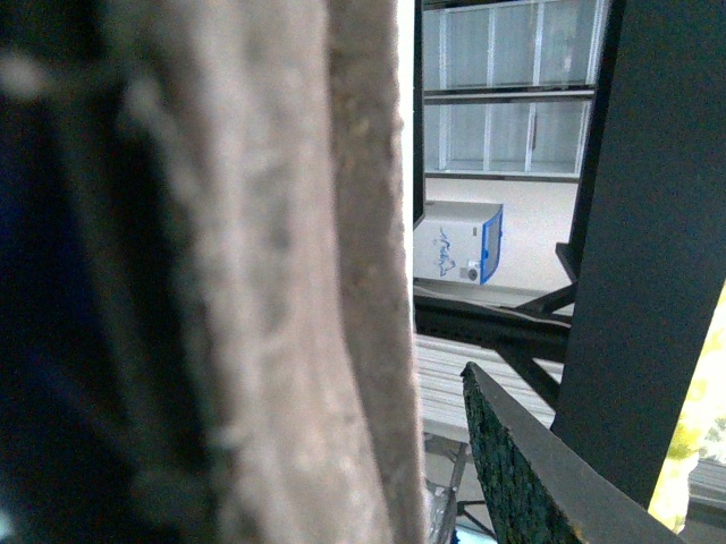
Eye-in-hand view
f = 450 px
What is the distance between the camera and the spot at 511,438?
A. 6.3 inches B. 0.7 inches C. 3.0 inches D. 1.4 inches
C

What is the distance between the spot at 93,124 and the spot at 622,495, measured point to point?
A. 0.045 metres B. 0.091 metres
B

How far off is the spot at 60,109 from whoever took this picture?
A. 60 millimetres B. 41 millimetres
A

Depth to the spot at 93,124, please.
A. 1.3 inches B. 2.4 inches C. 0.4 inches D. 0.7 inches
B

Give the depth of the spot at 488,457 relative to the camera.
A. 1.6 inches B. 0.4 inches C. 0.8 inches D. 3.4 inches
D

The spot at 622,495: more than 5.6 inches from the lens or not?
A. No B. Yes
A

